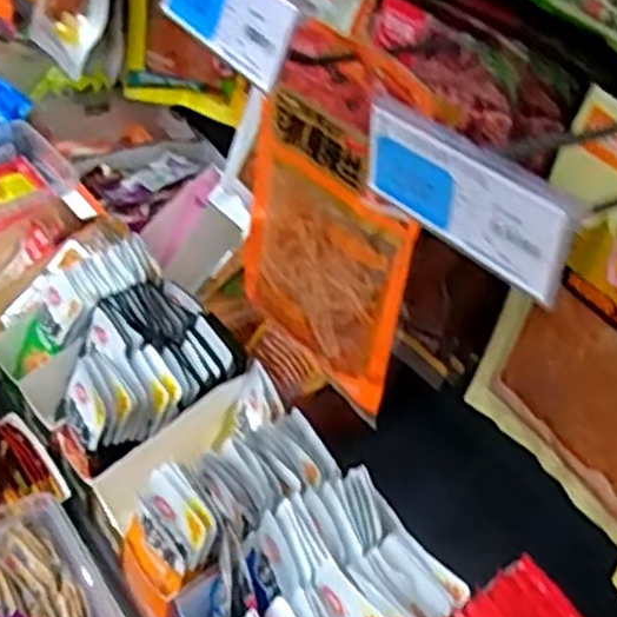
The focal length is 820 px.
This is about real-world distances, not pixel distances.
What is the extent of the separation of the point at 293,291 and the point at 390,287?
0.083 m

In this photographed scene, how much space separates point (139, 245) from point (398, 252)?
0.430m

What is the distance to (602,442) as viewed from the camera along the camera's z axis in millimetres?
540

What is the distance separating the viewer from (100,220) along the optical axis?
0.912m

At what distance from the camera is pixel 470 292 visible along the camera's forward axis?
1.943 feet

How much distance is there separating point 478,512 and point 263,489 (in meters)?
0.261

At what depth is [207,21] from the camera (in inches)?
15.54

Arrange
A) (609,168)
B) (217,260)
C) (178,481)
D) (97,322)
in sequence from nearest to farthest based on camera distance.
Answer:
1. (609,168)
2. (178,481)
3. (97,322)
4. (217,260)

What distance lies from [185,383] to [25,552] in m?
0.199

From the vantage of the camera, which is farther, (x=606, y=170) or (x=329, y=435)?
(x=329, y=435)

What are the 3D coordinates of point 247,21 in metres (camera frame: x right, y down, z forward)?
(-0.028, -0.129, 0.377)

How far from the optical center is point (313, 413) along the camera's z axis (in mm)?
834

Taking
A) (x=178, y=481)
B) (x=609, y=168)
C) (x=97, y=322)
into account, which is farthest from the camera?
(x=97, y=322)

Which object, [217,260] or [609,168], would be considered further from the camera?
[217,260]

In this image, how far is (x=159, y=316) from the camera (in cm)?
78.3

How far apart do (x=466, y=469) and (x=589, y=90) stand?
1.408 feet

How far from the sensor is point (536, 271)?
0.987 ft

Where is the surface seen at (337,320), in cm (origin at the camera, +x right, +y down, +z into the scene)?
(1.8, 0.8, 53.0)

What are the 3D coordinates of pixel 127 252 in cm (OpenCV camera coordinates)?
(-18.5, -5.7, 83.5)

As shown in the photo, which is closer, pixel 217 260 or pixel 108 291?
pixel 108 291

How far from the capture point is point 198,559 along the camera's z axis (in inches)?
24.03

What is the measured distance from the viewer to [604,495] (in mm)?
551

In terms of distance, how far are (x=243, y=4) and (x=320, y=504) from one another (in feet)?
1.290
